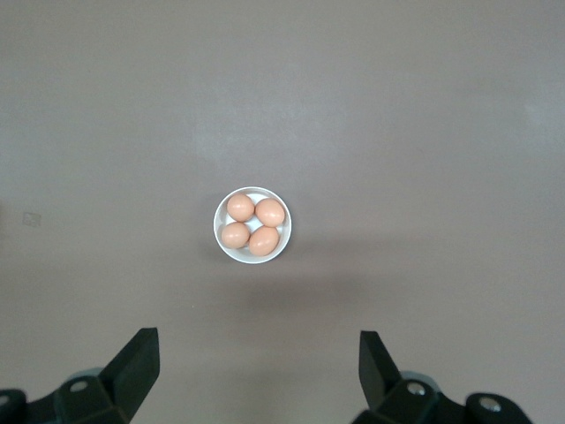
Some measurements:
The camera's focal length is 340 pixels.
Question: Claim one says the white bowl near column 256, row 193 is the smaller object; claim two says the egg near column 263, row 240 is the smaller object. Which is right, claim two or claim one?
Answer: claim two

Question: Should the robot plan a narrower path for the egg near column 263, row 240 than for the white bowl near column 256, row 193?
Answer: yes

